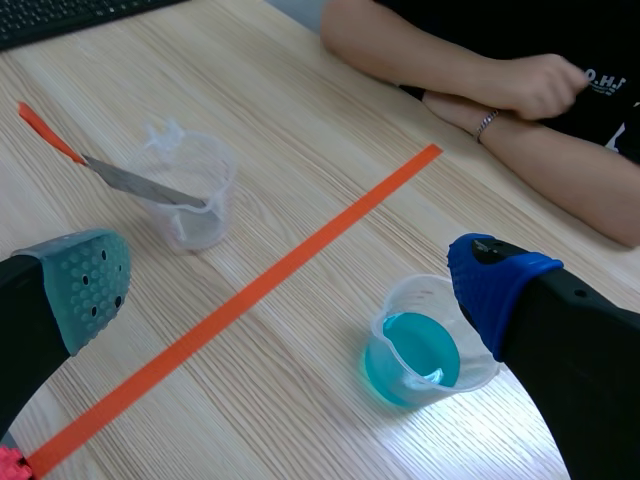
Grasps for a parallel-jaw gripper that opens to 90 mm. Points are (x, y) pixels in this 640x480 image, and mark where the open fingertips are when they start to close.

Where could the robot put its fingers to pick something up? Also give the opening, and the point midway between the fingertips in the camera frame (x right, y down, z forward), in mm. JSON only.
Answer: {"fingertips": [[105, 208], [164, 171]], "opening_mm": 62, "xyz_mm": [-171, -45, 352]}

